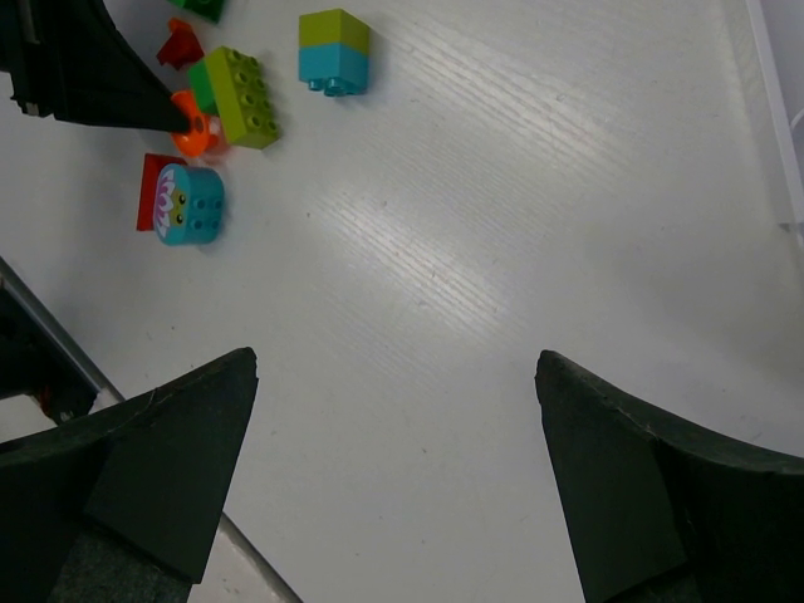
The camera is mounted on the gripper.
With x set to the small red lego at column 182, row 50's center column, would img[:, x:] contain the green brick at column 333, row 25's center?
=> yes
If the green brick at column 333, row 25 switched sides relative to the gripper, would it end up on the camera's right?
=> yes
